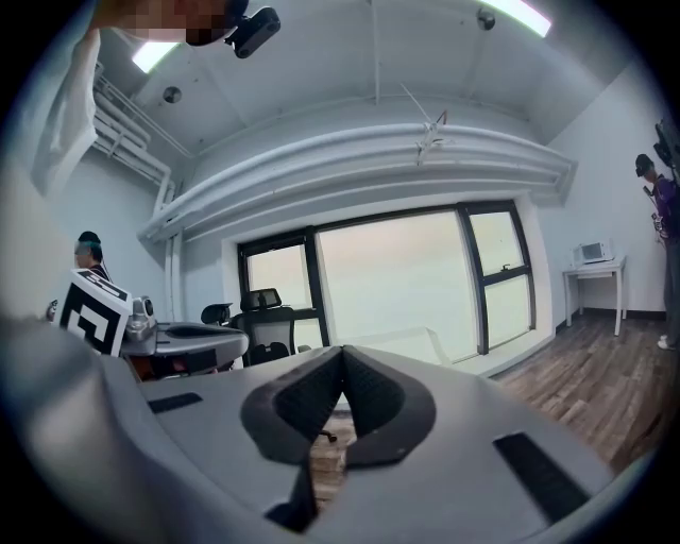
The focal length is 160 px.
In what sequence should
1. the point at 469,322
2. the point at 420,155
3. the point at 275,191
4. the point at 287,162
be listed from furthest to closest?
the point at 469,322 → the point at 275,191 → the point at 420,155 → the point at 287,162

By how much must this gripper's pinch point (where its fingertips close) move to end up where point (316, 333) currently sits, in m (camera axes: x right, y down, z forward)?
(-0.266, 0.635, 1.483)

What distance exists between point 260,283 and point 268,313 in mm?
612

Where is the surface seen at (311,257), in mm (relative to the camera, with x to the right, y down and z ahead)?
(-312, -100, 1620)

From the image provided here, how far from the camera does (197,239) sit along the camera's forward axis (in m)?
1.555

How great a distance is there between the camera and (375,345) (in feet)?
4.985

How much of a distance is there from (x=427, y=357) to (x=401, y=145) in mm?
1952

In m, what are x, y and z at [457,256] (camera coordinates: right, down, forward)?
(1.242, -0.116, 1.509)

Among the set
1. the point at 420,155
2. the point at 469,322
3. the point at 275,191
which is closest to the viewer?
the point at 420,155

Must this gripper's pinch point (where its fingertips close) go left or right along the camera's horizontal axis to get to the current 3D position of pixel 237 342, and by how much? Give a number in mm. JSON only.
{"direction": "left", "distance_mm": 108}

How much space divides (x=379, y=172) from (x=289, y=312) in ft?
4.846

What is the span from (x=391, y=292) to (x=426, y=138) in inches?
53.22

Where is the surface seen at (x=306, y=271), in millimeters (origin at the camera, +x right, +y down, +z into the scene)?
(-375, 43, 1653)

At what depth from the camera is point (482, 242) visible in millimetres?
1451

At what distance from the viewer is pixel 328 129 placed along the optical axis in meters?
1.281

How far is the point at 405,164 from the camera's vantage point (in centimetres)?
113.7

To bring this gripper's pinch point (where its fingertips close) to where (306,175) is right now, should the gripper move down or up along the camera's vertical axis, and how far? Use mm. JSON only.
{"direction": "up", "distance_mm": 764}

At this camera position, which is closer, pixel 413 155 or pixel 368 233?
pixel 413 155

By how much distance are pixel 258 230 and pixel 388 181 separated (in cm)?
133.9

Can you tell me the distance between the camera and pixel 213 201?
115.7 centimetres

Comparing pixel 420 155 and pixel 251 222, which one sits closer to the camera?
pixel 420 155

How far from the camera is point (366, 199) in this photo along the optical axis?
1348 millimetres

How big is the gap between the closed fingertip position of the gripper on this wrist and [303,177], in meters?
1.322

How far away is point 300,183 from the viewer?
1209mm

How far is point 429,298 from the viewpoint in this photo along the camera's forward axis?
4.930 ft

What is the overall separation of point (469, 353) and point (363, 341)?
3.955ft

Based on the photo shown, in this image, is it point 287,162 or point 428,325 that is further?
point 428,325
